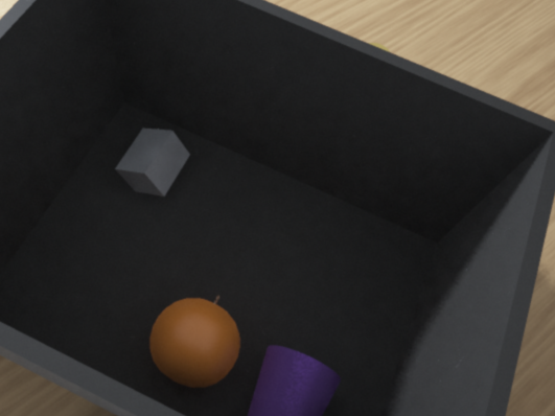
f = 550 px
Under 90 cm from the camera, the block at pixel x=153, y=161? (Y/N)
Y
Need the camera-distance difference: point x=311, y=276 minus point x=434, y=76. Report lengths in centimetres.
Along the optical axis, point x=311, y=276 lies beyond point x=434, y=76 by 15.2 cm.
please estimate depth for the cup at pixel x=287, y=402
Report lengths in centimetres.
The range from the camera to the cup at pixel x=287, y=402 is 44.7 cm.
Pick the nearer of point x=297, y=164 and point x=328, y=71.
Of point x=297, y=164 and point x=328, y=71, the lower depth value goes to point x=328, y=71.
